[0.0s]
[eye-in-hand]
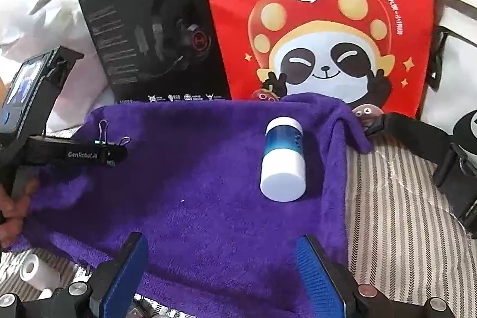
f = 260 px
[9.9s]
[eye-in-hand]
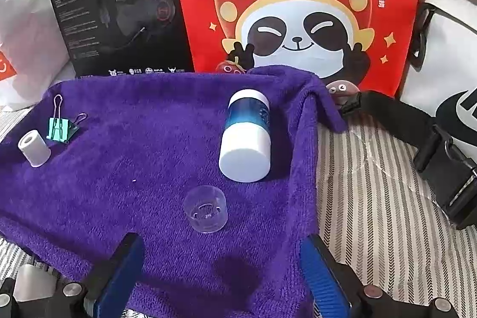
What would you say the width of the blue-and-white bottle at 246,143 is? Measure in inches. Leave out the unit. 1.3
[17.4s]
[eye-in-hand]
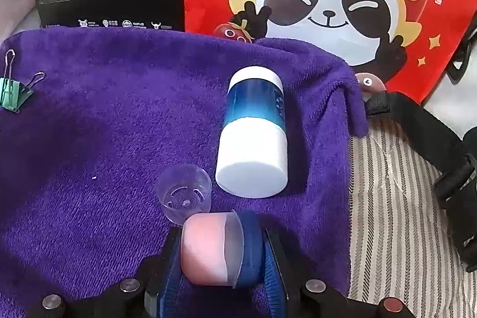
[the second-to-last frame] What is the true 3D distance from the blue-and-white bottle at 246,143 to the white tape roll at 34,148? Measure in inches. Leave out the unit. 8.8
